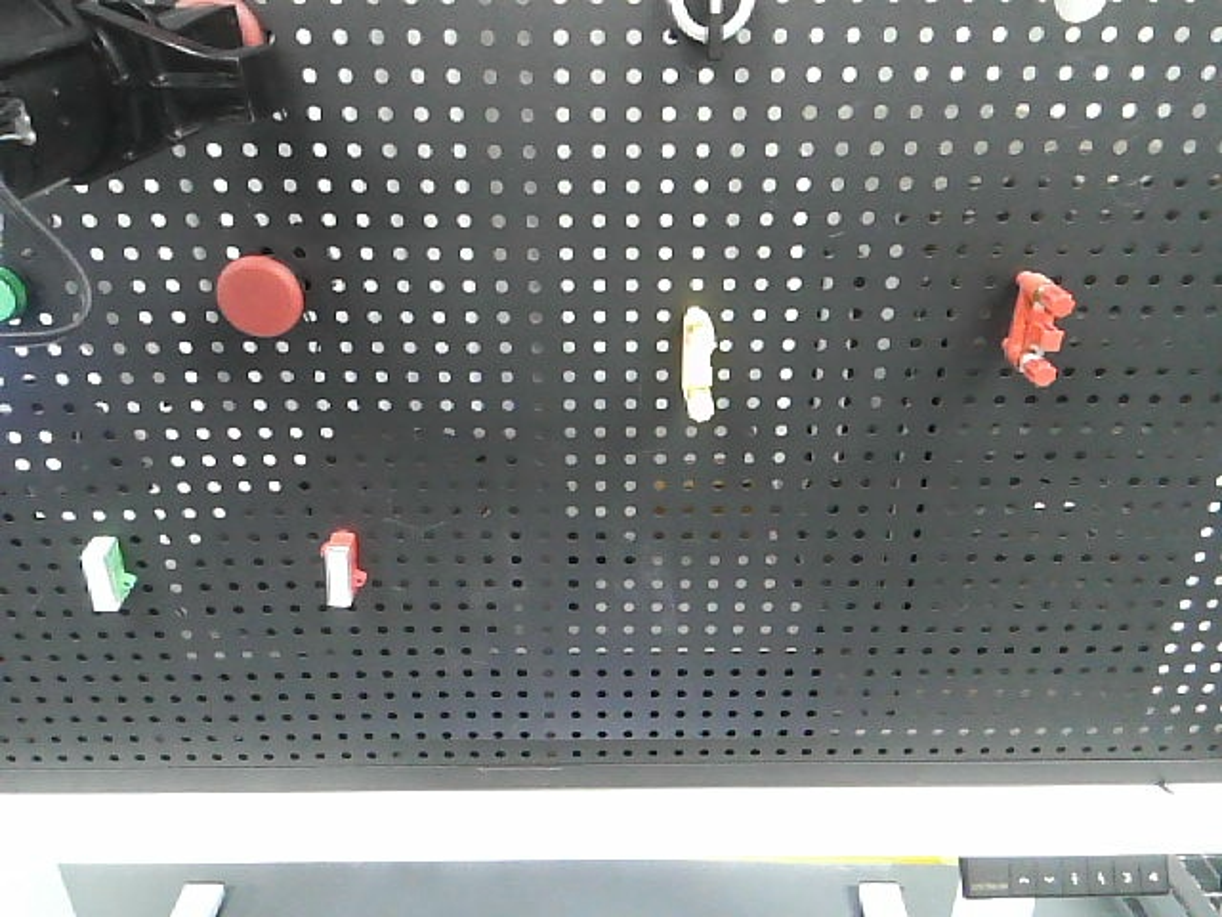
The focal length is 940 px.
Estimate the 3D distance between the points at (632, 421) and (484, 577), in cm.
12.5
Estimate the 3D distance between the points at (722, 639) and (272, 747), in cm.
28.9
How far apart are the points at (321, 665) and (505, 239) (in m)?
0.278
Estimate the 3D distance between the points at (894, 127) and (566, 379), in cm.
19.4
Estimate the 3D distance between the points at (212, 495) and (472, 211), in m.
0.214
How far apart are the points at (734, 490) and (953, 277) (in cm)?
15.2
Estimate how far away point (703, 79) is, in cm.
41.6
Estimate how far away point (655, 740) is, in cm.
58.2
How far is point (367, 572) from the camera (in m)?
0.523
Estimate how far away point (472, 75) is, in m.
0.411
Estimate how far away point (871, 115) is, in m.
0.425
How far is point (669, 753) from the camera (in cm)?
58.7
